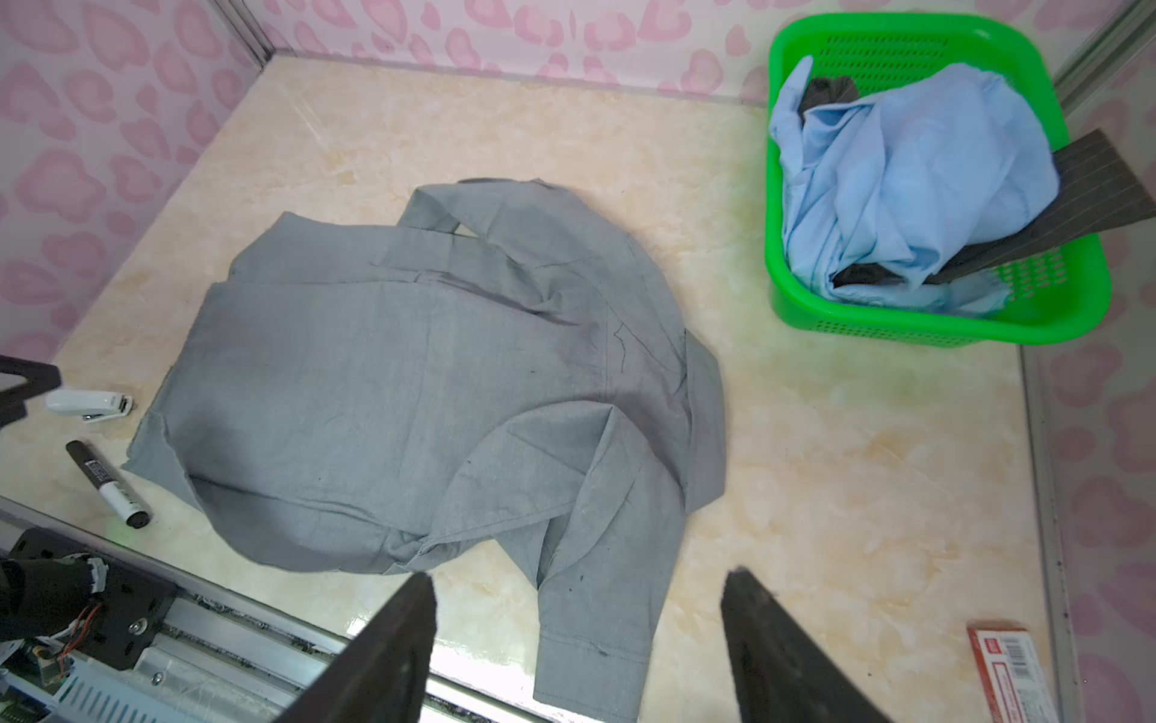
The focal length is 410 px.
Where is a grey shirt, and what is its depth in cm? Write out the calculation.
Position in the image: (423, 390)
Edge pixels: (387, 572), (572, 195)
Size in pixels = sqrt((572 - 387)^2 + (572 - 195)^2) = 420 px
True size ≈ 42.3 cm
Distance from the camera = focal length * true size / size in pixels = 410 * 42.3 / 420 = 41.3 cm
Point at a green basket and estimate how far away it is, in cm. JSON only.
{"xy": [888, 49], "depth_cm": 47.5}
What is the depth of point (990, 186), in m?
0.31
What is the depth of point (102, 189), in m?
0.59
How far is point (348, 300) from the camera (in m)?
0.51
